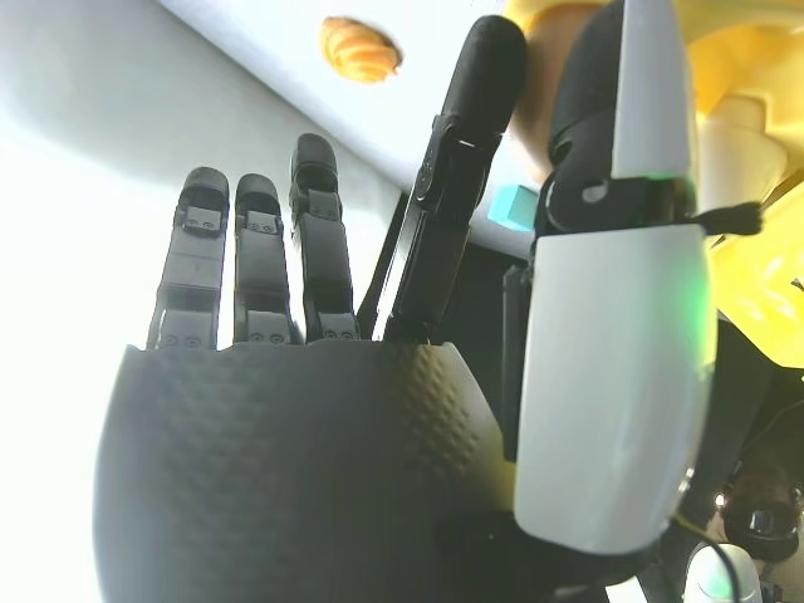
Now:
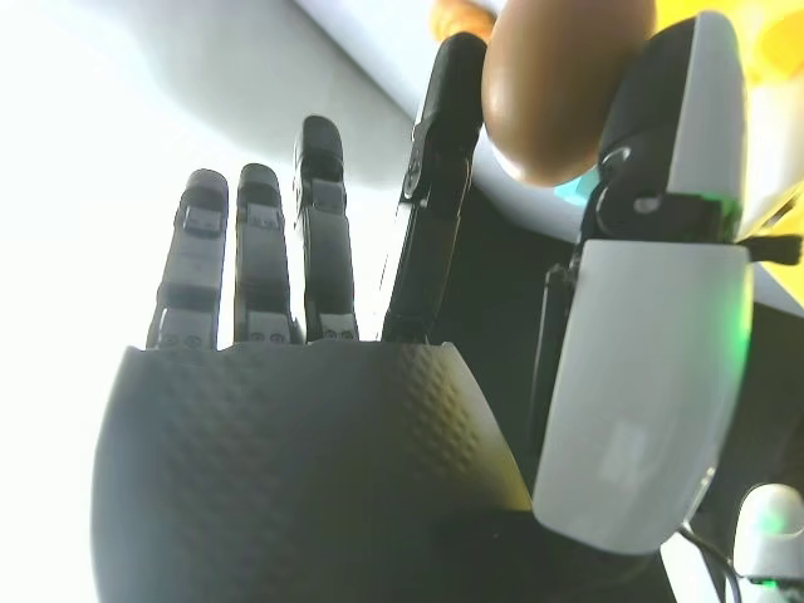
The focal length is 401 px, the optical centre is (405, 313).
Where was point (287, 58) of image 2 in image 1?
[180, 78]
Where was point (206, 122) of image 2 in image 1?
[86, 152]
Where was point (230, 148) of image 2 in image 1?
[121, 179]
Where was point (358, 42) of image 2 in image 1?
[260, 60]
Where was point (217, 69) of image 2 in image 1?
[93, 93]
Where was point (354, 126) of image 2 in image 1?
[271, 148]
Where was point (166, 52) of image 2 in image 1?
[23, 75]
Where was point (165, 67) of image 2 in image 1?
[24, 92]
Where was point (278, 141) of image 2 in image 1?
[180, 169]
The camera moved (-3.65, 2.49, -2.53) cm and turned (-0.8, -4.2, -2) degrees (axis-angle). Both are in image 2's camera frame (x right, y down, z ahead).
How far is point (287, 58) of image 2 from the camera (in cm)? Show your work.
Match in image 1: (180, 78)
Lens distortion: too large to triangulate
Estimated depth: about 28.9 cm
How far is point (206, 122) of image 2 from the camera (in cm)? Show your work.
Match in image 1: (86, 152)
Lens distortion: too large to triangulate
Estimated depth: about 28.0 cm
